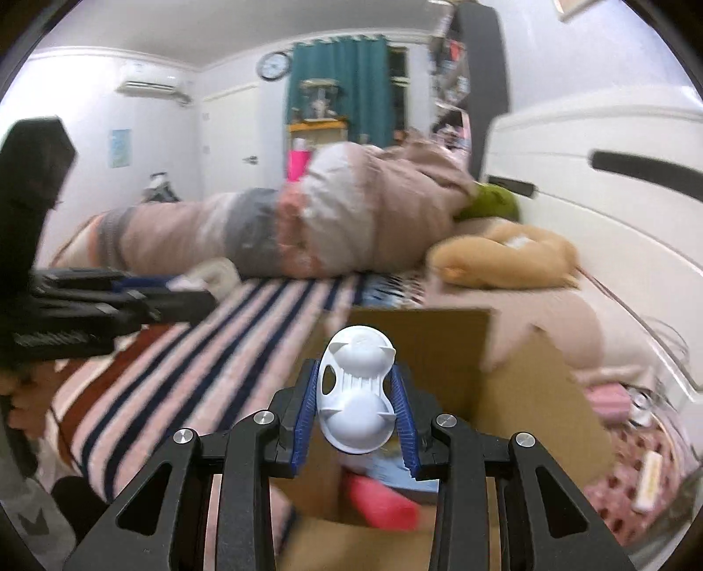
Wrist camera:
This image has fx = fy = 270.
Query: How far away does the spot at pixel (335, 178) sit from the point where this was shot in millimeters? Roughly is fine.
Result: 585
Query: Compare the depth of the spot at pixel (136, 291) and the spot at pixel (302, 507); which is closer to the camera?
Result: spot at pixel (136, 291)
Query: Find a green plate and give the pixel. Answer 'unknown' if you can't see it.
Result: unknown
